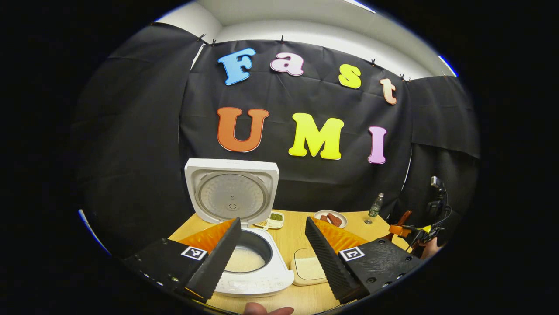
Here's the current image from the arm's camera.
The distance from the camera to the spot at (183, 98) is 24.9 inches.
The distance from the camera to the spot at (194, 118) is 27.2 inches.
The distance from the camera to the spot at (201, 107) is 27.2 inches.
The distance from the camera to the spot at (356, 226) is 22.3 inches.
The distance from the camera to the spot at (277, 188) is 31.6 inches.
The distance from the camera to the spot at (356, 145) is 29.9 inches.
